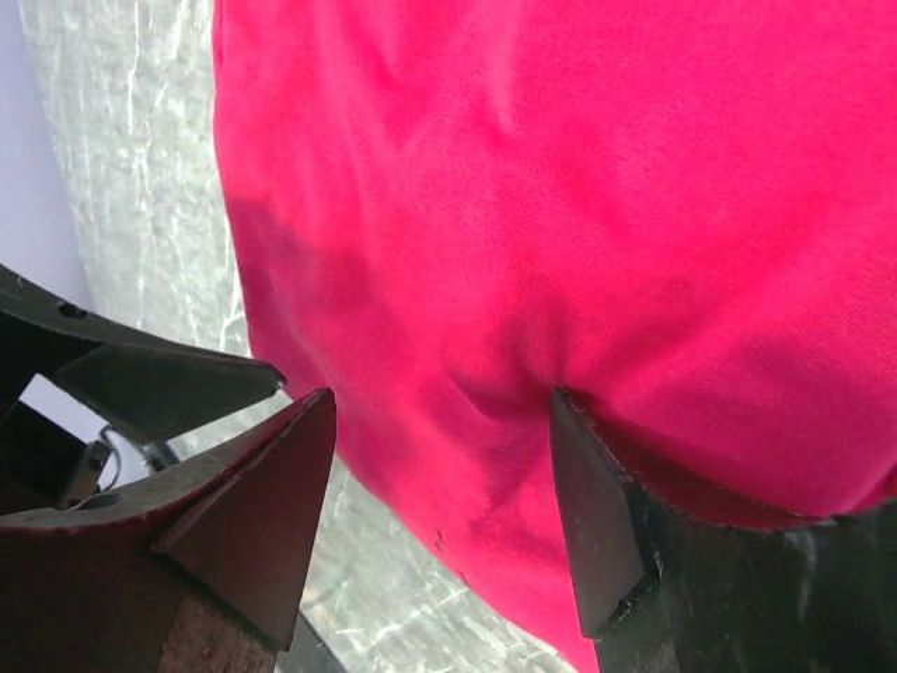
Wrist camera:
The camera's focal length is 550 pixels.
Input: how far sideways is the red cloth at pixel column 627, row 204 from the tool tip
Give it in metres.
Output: right: 0.039 m
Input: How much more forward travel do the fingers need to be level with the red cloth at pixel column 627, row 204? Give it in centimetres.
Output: 0.8 cm
